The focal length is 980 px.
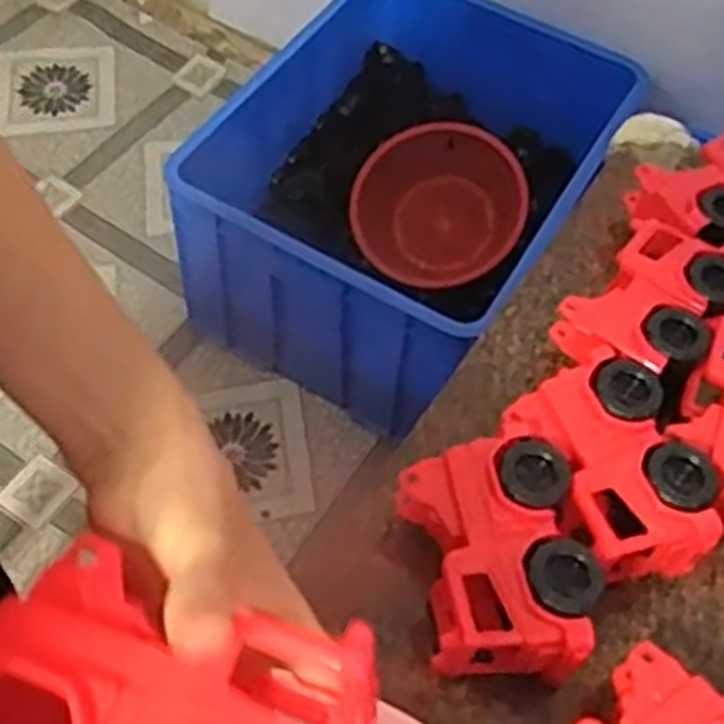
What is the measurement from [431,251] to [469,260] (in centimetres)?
6.6

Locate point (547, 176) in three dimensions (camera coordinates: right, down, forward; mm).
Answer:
(332, -333, 1739)

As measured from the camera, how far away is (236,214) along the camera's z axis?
125.2 cm

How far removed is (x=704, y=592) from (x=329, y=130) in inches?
41.99

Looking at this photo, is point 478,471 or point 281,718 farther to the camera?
point 478,471

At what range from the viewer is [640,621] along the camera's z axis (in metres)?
0.703

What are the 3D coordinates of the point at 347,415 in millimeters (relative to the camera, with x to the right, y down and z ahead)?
(-22, 78, 1486)

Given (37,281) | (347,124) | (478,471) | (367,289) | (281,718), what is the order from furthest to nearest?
(347,124), (367,289), (478,471), (37,281), (281,718)

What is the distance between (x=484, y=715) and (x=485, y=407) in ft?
0.740

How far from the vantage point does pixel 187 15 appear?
6.462 feet

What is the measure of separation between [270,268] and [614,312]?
0.608 meters

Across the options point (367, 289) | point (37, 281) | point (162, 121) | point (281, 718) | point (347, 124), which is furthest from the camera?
point (162, 121)

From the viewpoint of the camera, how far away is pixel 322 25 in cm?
157.7

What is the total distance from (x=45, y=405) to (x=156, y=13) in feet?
5.722

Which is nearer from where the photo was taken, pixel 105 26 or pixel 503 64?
pixel 503 64

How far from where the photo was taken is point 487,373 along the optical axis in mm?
789

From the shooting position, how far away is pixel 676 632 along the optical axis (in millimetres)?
700

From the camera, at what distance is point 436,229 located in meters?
1.616

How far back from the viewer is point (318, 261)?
1.235m

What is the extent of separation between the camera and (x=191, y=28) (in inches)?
76.56

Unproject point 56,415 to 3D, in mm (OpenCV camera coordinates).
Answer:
(-122, 21, 396)

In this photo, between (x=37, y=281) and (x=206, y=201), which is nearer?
(x=37, y=281)

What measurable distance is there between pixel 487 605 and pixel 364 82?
1.192 metres
